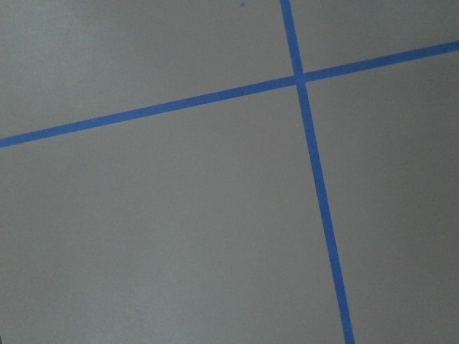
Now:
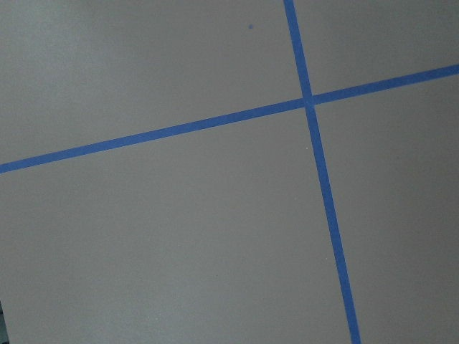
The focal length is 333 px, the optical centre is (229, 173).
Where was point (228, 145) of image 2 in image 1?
[219, 123]
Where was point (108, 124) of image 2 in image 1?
[99, 101]
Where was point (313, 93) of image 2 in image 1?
[304, 71]
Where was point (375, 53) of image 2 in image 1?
[366, 31]
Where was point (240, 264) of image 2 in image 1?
[231, 242]
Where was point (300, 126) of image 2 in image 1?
[291, 103]
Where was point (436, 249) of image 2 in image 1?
[426, 227]
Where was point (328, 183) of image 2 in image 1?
[319, 160]
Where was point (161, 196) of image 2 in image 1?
[152, 173]
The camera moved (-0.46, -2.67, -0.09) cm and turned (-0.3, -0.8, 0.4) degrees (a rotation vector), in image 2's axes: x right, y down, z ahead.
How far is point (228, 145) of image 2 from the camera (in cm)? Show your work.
In image 1: (219, 123)
Lens distortion: small
Without the rotation = (219, 123) rotated by (0.3, 0.8, -0.4) degrees = (223, 121)
Shift in y = 121 − 145 = -24 px
Pixels from centre = 121 − 173 = -52 px
Depth = (focal length × move down − pixels from centre × move ahead) / shift = (333 × (-2.67) − (-52) × (-0.09)) / (-24) = (-889.11 − 4.68) / (-24) = -893.79 / (-24) = 37.2 cm
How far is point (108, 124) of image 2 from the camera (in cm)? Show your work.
In image 1: (99, 101)
Lens distortion: small
Without the rotation = (99, 101) rotated by (0.3, 0.8, -0.4) degrees = (104, 100)
Shift in y = 100 − 124 = -24 px
Pixels from centre = 100 − 173 = -73 px
Depth = (focal length × move down − pixels from centre × move ahead) / shift = (333 × (-2.67) − (-73) × (-0.09)) / (-24) = (-889.11 − 6.57) / (-24) = -895.68 / (-24) = 37.3 cm
